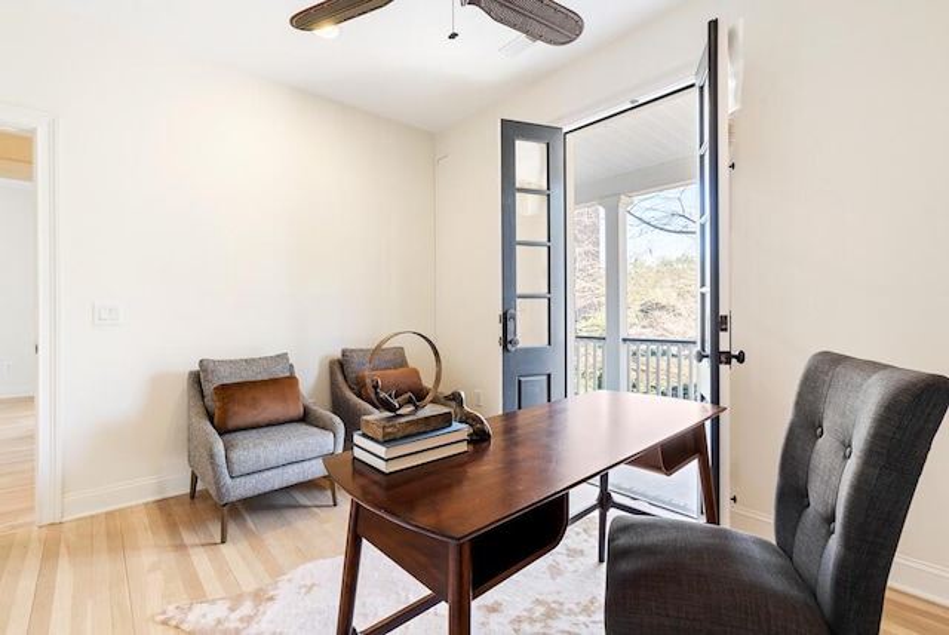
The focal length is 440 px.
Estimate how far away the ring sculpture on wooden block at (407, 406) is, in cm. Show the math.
Edge pixels: (405, 330), (405, 438)
Actual span: about 29.5 cm
Apparent span = 438 - 330 = 108 px
Depth = focal length * actual span / apparent span = 440 * 29.5 / 108 = 120.2 cm
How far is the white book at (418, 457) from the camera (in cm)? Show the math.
Edge pixels: (353, 455), (468, 450)
Actual span: about 30.4 cm
Apparent span = sqrt((468 - 353)^2 + (455 - 450)^2) = 115 px
Depth = focal length * actual span / apparent span = 440 * 30.4 / 115 = 116.3 cm
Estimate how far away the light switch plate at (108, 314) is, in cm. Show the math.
Edge pixels: (92, 314), (121, 314)
Actual span: about 17.0 cm
Apparent span = 121 - 92 = 29 px
Depth = focal length * actual span / apparent span = 440 * 17.0 / 29 = 257.9 cm
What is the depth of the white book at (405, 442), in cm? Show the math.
Edge pixels: (353, 443), (469, 431)
Actual span: about 30.9 cm
Apparent span = sqrt((469 - 353)^2 + (443 - 431)^2) = 117 px
Depth = focal length * actual span / apparent span = 440 * 30.9 / 117 = 116.2 cm
